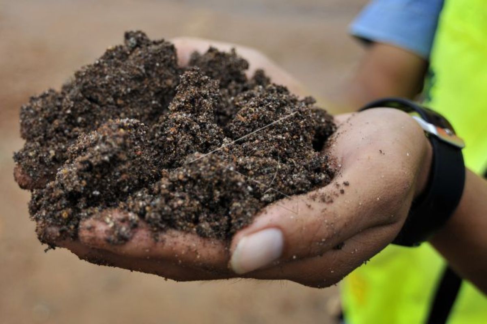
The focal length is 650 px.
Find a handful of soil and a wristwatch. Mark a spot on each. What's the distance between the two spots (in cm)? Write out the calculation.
Handful of soil: at (167, 143), depth ≈ 30.5 cm
Wristwatch: at (438, 177), depth ≈ 31.2 cm
Difference across the image ≈ 13.1 cm
Depth difference = 31.2 − 30.5 = 0.7 cm
Distance = √(difference across the image² + depth difference²) = √(13.1² + 0.7²) = 13.1 cm
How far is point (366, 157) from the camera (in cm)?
28.2
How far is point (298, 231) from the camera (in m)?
0.255
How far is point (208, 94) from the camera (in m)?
0.323
